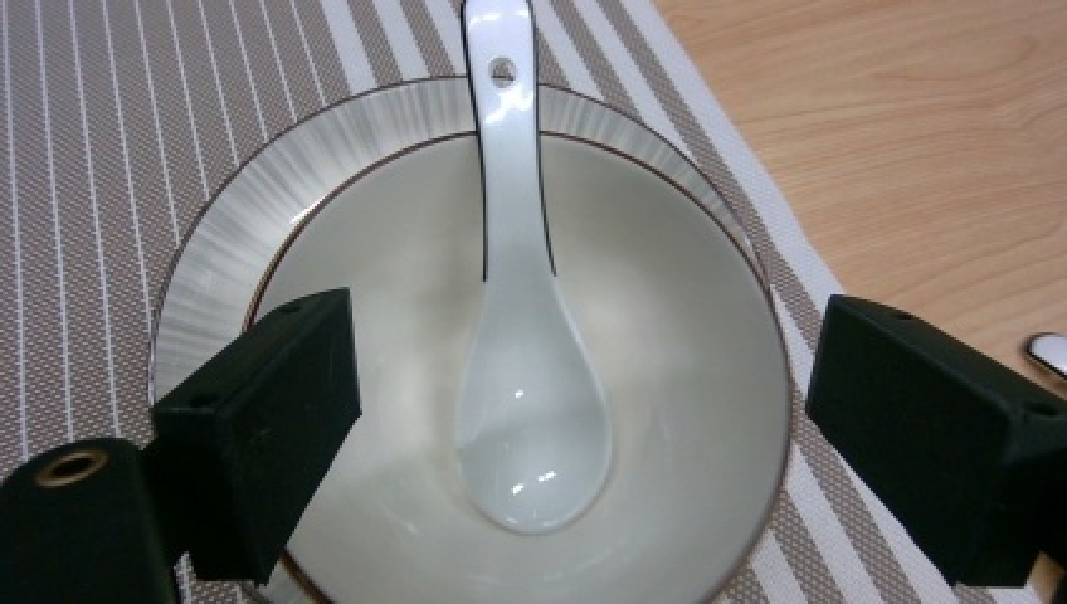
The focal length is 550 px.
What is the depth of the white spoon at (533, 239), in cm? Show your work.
Real size ≈ 11.9 cm
Opposite edges: (533, 54), (533, 532)
Size in pixels = 532 − 54 = 478 px
Distance from the camera = focal length × real size / size in pixels = 550 × 11.9 / 478 = 13.7 cm
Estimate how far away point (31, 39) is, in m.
0.231
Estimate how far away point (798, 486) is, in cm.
17.9
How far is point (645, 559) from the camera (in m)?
0.124
